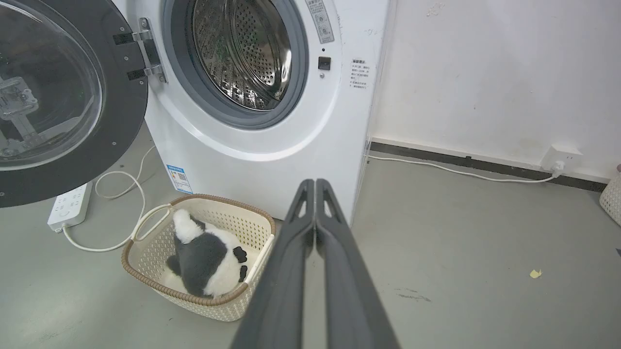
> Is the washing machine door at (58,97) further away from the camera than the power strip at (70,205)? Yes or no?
No
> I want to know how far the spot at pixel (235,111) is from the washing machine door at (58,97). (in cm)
The segment joining the spot at pixel (235,111) and the washing machine door at (58,97) has a length of 32.9 centimeters.
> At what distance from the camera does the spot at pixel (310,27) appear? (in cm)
The spot at pixel (310,27) sits 40.5 centimeters from the camera.
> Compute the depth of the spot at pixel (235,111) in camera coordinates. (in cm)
The distance from the camera to the spot at pixel (235,111) is 59.3 centimeters.
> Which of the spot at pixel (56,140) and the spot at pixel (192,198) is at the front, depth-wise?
Of the spot at pixel (192,198) and the spot at pixel (56,140), the one nearer the lens is the spot at pixel (56,140).
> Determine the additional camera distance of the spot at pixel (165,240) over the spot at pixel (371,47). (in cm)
The depth of the spot at pixel (165,240) minus the depth of the spot at pixel (371,47) comes out to 21.9 centimeters.
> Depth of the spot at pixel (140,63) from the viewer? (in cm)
The spot at pixel (140,63) is at a depth of 52.0 centimeters.
